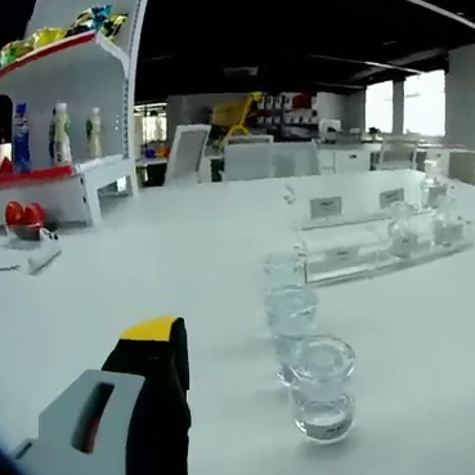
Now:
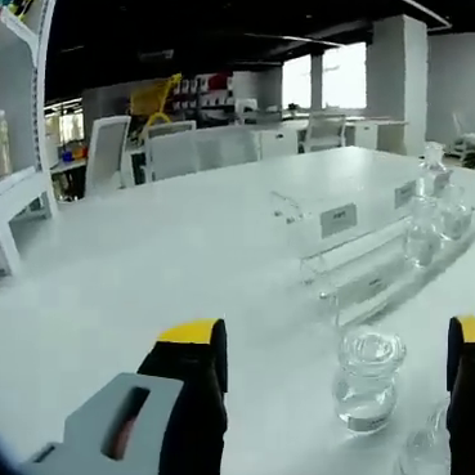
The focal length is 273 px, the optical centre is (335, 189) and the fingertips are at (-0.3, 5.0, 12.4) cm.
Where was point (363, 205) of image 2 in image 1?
[350, 202]
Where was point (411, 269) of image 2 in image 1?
[385, 259]
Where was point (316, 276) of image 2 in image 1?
[304, 252]
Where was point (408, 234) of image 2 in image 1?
[388, 231]
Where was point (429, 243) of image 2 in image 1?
[403, 239]
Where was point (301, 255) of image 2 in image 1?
[297, 229]
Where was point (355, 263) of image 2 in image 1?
[337, 246]
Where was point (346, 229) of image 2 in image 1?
[333, 216]
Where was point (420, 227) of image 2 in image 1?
[399, 226]
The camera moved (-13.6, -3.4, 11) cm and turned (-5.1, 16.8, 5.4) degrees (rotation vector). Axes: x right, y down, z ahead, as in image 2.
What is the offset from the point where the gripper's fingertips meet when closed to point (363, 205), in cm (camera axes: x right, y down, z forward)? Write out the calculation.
In image 1: (350, 202)
Lens distortion: small
With the camera's turn undone = (350, 202) rotated by (5.1, -16.8, -5.4) degrees = (269, 180)
Disparity in x = 269 - 363 = -94 px
Pixels from centre = 269 - 335 = -66 px
Depth = (focal length * move right - pixels from centre * move ahead) / disparity = (273 * (-13.6) - (-66) * 11) / (-94) = (-3712.8 - (-726)) / (-94) = -2986.8 / (-94) = 31.8 cm
Right of the camera = (x - centre x) * depth / focal length = (363 - 335) * 31.8 / 273 = 3.3 cm
Down from the camera = (y - centre y) * depth / focal length = (205 - 189) * 31.8 / 273 = 1.9 cm
Offset = (right, down, depth) - fingertips = (3.3, 1.9, 31.8) - (-0.3, 5.0, 12.4) = (3.6, -3.1, 19.4) cm
Would closing now pinch that exact spot? no
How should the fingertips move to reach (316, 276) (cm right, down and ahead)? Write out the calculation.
In image 1: (304, 252)
Lens distortion: small
With the camera's turn undone = (304, 252) rotated by (5.1, -16.8, -5.4) degrees = (225, 237)
Disparity in x = 225 - 316 = -91 px
Pixels from centre = 225 - 335 = -110 px
Depth = (focal length * move right - pixels from centre * move ahead) / disparity = (273 * (-13.6) - (-110) * 11) / (-91) = (-3712.8 - (-1210)) / (-91) = -2502.8 / (-91) = 27.5 cm
Right of the camera: about -2.0 cm
Down from the camera: about 9.1 cm
Offset = (right, down, depth) - fingertips = (-2.0, 9.1, 27.5) - (-0.3, 5.0, 12.4) = (-1.7, 4.1, 15.1) cm
Would closing now pinch that exact spot? no
